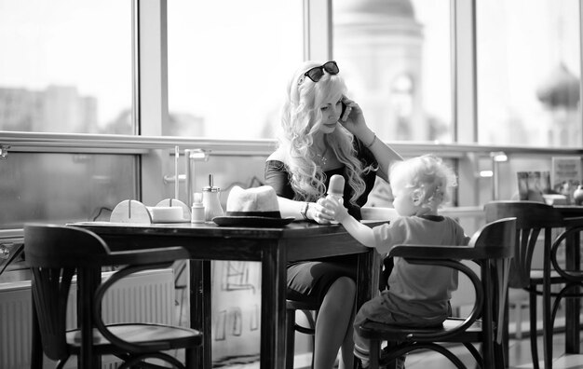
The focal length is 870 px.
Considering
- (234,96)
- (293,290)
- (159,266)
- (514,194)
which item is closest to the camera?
(159,266)

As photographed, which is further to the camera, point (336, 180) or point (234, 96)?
point (234, 96)

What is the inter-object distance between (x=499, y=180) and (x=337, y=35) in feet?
4.78

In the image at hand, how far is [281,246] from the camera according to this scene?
7.64 ft

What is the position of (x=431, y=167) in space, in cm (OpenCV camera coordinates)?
(42, -5, 261)

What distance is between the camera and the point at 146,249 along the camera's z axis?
8.32 ft

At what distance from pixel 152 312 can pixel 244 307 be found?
2.25ft

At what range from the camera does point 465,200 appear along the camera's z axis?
5254 mm

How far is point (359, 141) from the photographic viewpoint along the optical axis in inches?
135

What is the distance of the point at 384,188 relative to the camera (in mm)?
4812

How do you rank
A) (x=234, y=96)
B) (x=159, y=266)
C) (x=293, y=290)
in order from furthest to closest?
1. (x=234, y=96)
2. (x=293, y=290)
3. (x=159, y=266)

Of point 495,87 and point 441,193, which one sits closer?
point 441,193

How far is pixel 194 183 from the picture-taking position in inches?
152

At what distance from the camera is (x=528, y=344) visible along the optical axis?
16.9ft

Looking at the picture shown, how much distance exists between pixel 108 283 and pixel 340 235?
0.78 meters

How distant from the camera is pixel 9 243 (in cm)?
334

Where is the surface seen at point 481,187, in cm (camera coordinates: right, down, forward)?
(116, 2, 529)

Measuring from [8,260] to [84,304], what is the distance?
1.21m

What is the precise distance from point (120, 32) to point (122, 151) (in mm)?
531

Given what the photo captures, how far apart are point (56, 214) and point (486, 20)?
3177 mm

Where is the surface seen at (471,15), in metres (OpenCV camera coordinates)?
(1.10, -1.03, 5.33)

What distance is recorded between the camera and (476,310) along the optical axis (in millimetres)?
2471

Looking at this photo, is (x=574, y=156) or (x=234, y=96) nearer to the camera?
(x=234, y=96)
